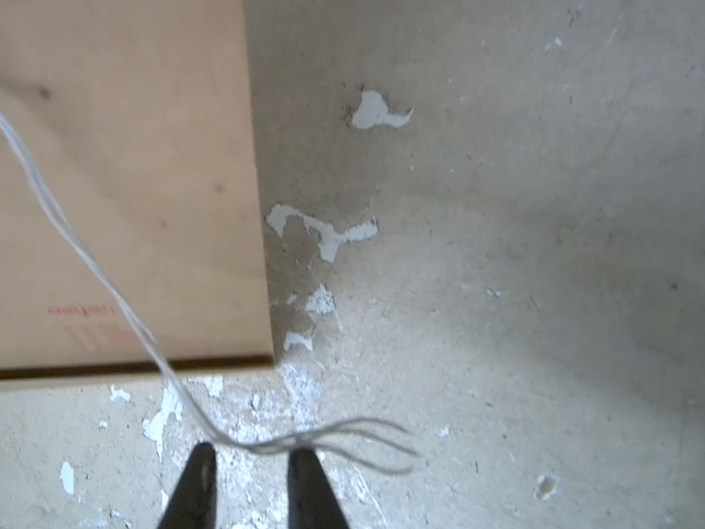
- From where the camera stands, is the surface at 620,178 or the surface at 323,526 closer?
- That would be the surface at 323,526.
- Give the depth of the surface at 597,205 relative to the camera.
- Estimated at 214mm.
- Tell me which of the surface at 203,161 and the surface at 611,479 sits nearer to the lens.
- The surface at 203,161 is nearer.
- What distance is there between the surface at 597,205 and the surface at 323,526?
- Best guess: 183mm.
